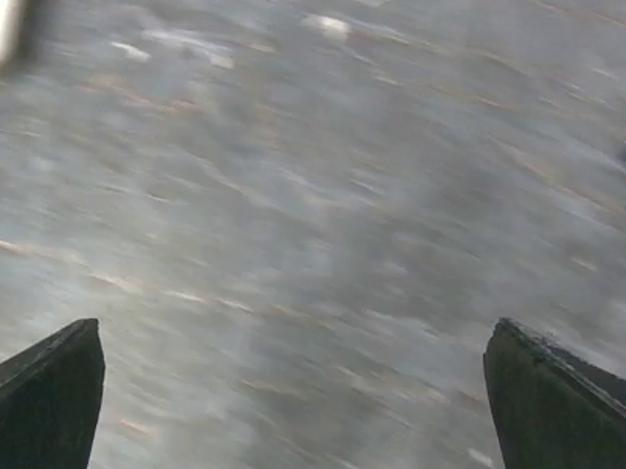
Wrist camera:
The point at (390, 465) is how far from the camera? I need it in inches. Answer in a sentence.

From where the picture was taken, the point at (390, 465) is about 9 in away.

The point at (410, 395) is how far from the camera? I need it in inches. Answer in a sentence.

From where the picture was taken, the point at (410, 395) is about 9 in away.

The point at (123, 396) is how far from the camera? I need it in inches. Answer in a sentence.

From where the picture was taken, the point at (123, 396) is about 9 in away.

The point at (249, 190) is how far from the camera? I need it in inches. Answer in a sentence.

From where the picture was taken, the point at (249, 190) is about 9 in away.

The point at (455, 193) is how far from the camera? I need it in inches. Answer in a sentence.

From where the picture was taken, the point at (455, 193) is about 9 in away.

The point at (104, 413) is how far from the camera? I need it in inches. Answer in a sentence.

From where the picture was taken, the point at (104, 413) is about 9 in away.

